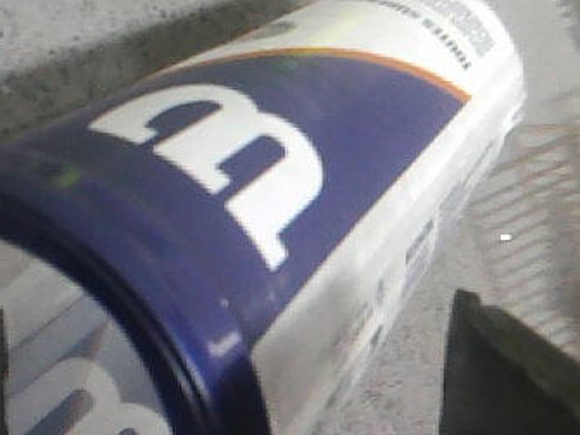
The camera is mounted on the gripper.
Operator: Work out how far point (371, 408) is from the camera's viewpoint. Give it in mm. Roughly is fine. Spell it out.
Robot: two hundred eighty-eight millimetres
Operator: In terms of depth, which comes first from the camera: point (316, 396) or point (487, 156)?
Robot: point (316, 396)
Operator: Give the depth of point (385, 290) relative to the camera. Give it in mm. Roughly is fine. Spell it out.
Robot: one hundred forty-eight millimetres
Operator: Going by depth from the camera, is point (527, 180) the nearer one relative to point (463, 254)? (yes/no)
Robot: no
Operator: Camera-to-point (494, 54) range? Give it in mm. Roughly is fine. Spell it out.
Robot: two hundred twenty-five millimetres
